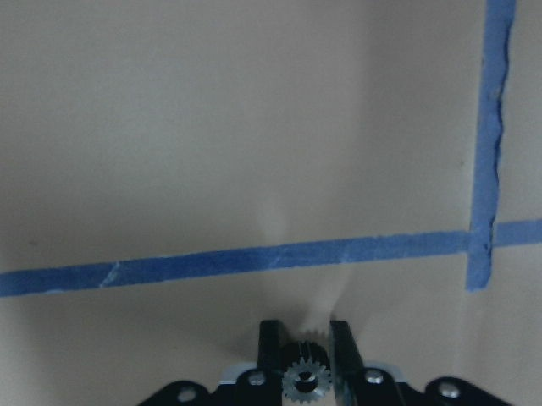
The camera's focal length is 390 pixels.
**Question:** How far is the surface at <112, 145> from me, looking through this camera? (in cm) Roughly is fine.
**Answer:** 13 cm from the camera.

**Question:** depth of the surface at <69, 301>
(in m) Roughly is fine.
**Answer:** The depth is 0.15 m.

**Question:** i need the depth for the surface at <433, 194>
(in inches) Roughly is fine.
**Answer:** 6 in, roughly.

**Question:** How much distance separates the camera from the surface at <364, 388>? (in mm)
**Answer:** Maybe 109 mm.

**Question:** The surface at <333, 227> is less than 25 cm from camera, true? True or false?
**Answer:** true

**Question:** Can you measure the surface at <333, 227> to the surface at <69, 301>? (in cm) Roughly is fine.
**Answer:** 10 cm or so.

